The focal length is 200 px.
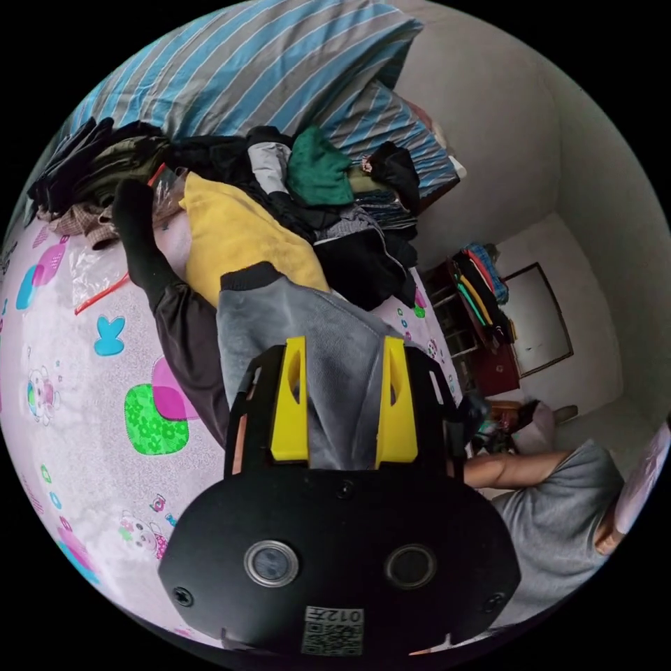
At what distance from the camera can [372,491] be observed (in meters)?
0.046

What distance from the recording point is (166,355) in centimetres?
27.1

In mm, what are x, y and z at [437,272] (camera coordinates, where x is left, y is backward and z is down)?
(-1661, -2921, -1146)

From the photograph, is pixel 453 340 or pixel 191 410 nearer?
pixel 191 410

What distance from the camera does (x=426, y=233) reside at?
2200mm

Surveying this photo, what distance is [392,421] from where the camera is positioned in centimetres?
7.2

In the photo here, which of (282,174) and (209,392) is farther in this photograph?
(282,174)

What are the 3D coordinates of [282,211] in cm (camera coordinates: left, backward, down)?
(17.1, -50.7, -39.5)

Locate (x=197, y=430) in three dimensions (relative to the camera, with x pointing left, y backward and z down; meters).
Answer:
(0.273, -0.300, 0.173)

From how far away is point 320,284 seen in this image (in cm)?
53.0

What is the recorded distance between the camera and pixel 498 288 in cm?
233.1

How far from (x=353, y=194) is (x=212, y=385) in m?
0.909

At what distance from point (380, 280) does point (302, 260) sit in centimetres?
30.5

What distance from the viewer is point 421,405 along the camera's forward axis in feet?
0.255

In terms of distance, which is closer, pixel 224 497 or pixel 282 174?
pixel 224 497

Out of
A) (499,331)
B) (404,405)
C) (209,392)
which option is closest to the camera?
(404,405)

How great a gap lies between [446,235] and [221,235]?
2.949m

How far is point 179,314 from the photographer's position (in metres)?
0.266

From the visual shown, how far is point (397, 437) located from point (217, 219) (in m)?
0.561

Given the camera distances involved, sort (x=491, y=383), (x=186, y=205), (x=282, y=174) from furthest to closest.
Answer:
(x=491, y=383)
(x=282, y=174)
(x=186, y=205)

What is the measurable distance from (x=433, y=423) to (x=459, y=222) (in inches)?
120.26

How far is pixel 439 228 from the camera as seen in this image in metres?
2.145

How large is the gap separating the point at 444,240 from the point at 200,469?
10.852ft
